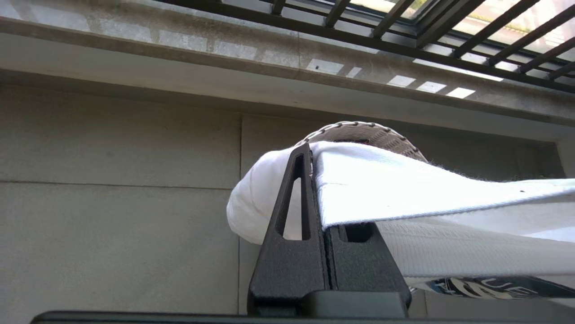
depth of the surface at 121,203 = 77.0 cm
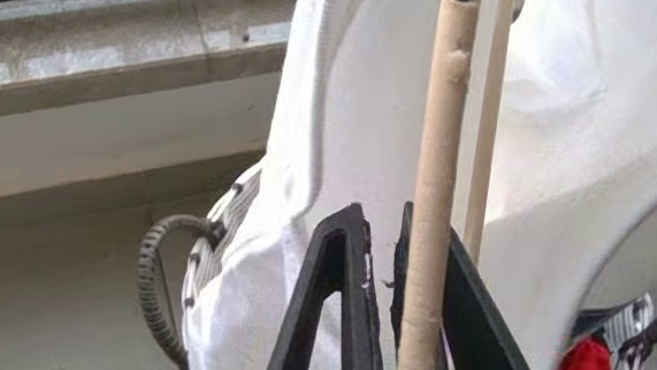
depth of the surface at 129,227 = 103.2 cm
